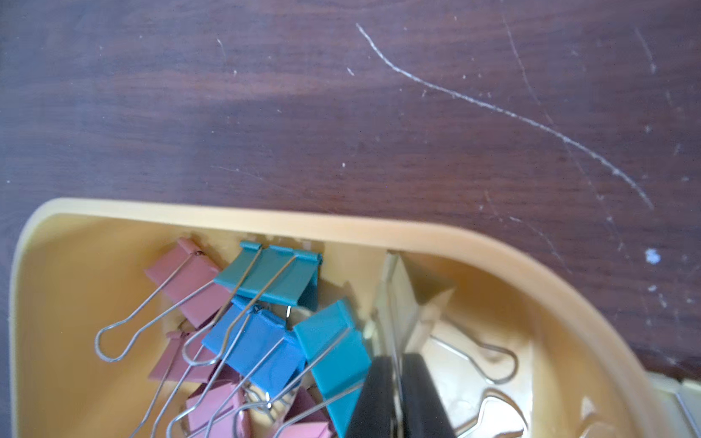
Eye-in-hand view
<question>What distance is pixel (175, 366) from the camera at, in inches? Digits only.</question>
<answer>7.2</answer>
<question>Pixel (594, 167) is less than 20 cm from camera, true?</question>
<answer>yes</answer>
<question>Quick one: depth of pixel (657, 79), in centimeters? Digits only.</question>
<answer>8.8</answer>
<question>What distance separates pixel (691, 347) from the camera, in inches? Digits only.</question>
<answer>3.4</answer>
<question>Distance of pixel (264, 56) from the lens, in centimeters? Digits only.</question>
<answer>16.6</answer>
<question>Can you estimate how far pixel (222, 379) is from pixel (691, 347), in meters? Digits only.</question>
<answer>0.213</answer>
